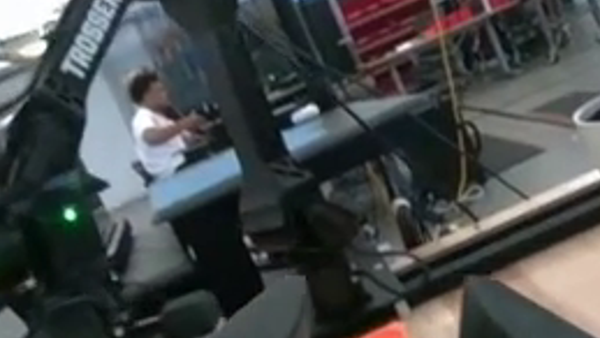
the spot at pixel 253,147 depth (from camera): 72.7 centimeters
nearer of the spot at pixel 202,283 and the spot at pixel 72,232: the spot at pixel 72,232
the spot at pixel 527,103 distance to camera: 520.7 centimeters
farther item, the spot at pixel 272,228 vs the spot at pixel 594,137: the spot at pixel 272,228
